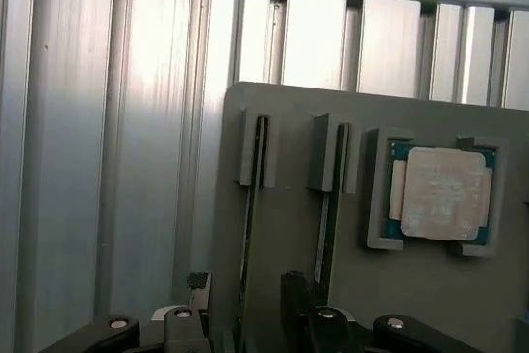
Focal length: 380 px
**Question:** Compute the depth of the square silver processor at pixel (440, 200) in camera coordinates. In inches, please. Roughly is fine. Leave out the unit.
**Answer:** 7

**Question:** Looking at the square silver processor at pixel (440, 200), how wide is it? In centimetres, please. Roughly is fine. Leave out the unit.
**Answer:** 5

